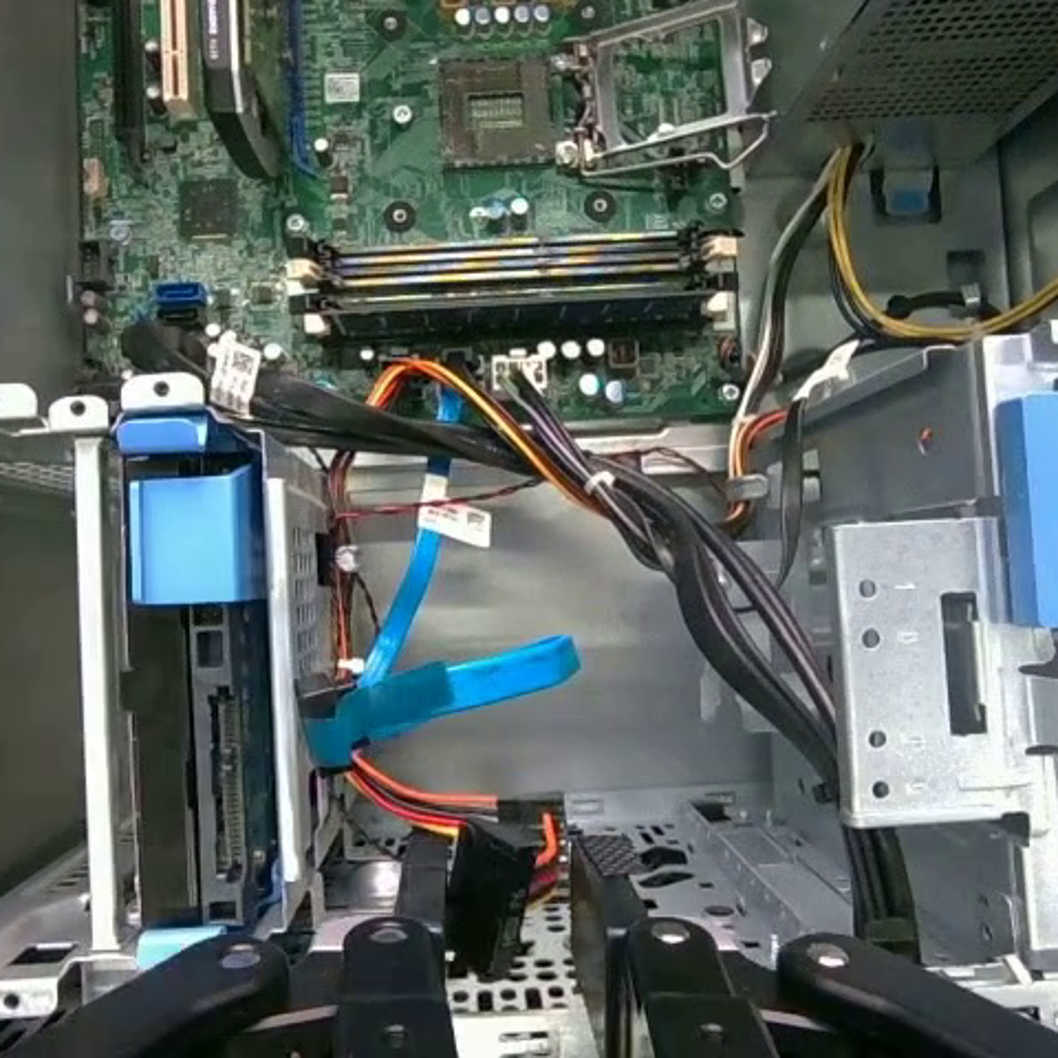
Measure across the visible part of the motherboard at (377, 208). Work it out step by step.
Real size: about 24.5 cm
Edge pixels: (85, 206), (737, 212)
Size in pixels = sqrt((737 - 85)^2 + (212 - 206)^2) = 652 px
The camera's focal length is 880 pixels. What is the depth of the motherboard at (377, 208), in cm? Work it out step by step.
Distance from the camera = focal length * real size / size in pixels = 880 * 24.5 / 652 = 33.1 cm
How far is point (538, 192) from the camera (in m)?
0.326
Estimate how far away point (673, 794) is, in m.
0.333
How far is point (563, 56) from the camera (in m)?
0.327
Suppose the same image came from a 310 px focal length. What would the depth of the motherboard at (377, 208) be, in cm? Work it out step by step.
Distance from the camera = focal length * real size / size in pixels = 310 * 24.5 / 652 = 11.6 cm
